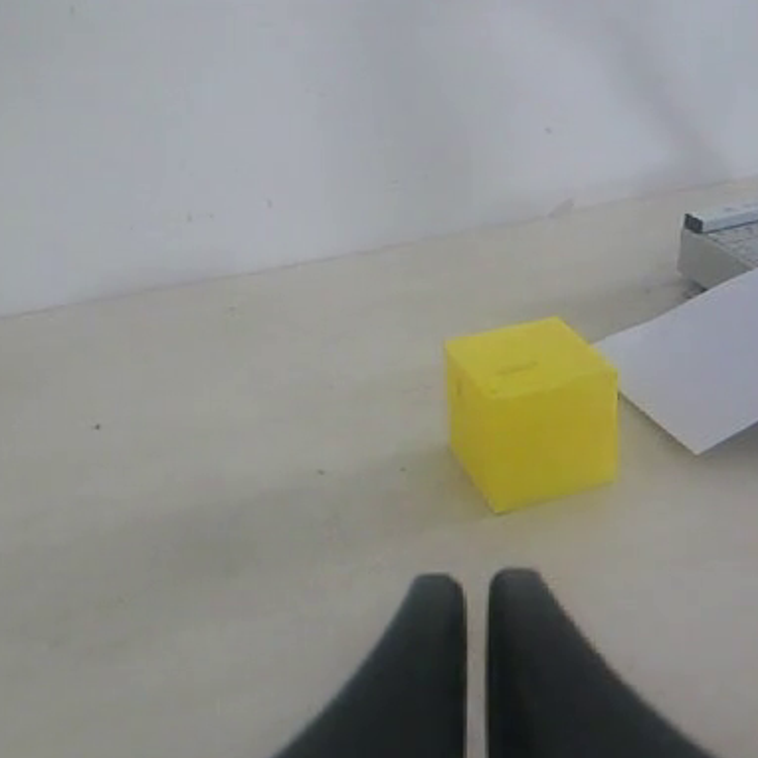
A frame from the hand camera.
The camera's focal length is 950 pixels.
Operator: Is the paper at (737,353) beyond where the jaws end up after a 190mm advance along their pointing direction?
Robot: Yes.
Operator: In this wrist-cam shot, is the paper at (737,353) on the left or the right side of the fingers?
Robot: Right.
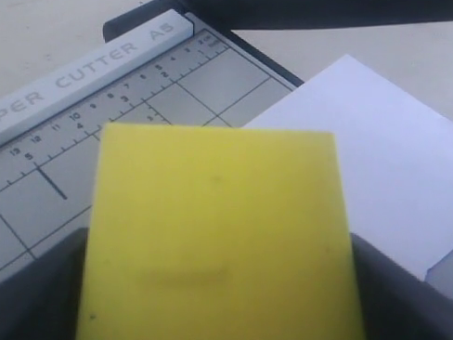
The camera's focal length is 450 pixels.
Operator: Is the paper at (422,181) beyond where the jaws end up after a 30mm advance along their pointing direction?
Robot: Yes.
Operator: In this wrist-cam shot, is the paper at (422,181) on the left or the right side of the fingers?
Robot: Right.
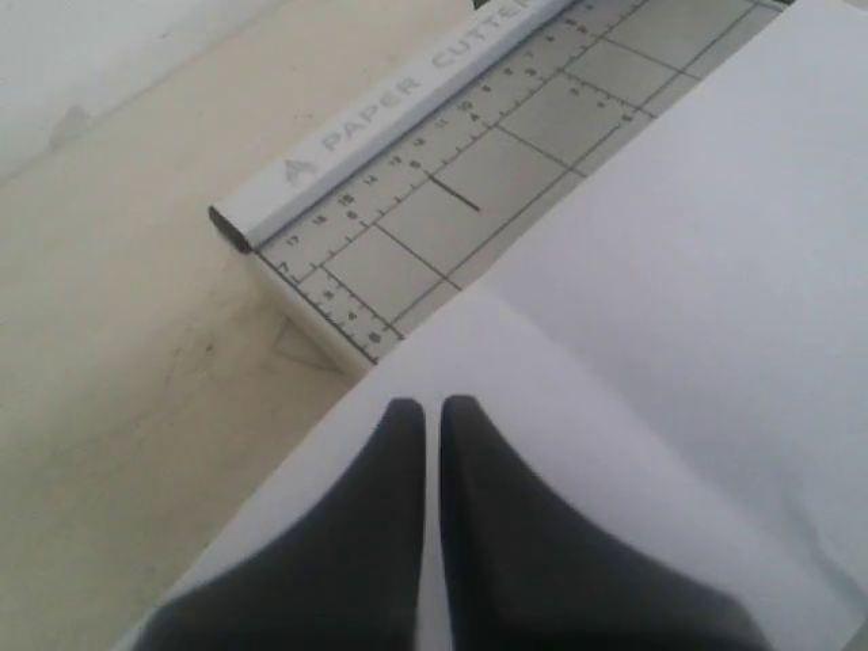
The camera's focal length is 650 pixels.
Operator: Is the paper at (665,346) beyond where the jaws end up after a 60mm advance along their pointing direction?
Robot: No.
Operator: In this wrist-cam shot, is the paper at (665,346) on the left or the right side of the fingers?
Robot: Right.
